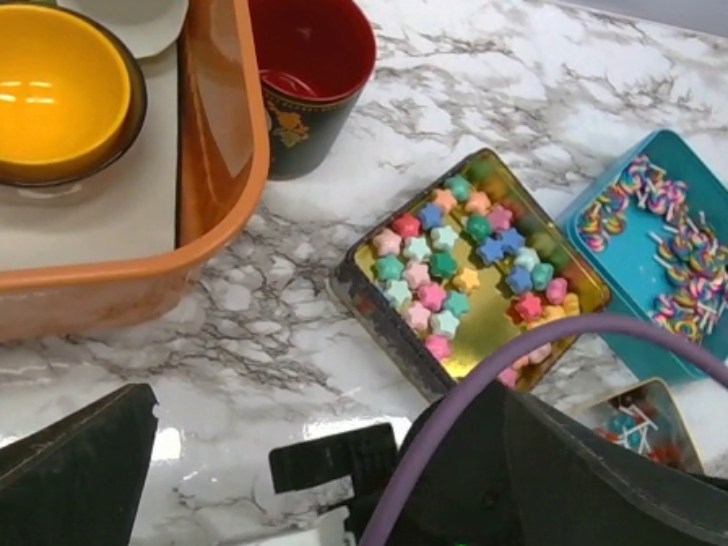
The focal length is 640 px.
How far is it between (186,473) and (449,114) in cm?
39.7

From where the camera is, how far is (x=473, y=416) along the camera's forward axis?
225mm

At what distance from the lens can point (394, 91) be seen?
600 millimetres

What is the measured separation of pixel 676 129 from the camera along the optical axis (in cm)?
71.4

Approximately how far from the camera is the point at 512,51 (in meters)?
0.670

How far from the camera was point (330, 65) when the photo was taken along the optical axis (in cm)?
51.2

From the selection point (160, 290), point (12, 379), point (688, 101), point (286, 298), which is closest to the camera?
point (160, 290)

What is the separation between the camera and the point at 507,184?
0.550m

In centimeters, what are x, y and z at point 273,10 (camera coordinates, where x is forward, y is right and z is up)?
(48.1, -6.7, 19.2)

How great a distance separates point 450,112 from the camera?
61.4cm

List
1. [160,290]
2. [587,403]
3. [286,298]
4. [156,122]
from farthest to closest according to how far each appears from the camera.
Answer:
[587,403] > [286,298] > [156,122] > [160,290]

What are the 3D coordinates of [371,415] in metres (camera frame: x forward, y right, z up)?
(0.484, 0.005, -0.109)

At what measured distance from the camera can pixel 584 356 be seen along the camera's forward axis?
0.569 metres

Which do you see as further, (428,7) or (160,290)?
(428,7)

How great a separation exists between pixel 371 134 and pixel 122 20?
221 mm

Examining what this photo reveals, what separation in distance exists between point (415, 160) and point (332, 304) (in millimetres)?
163

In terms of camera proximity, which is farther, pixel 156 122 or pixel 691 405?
pixel 691 405

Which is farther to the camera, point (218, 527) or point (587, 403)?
point (587, 403)

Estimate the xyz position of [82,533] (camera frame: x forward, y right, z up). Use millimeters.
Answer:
(107, -50, -46)

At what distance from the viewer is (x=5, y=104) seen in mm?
395

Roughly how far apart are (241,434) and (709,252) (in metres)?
0.490

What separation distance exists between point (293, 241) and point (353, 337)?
9.1 centimetres

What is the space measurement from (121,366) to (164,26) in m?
0.237
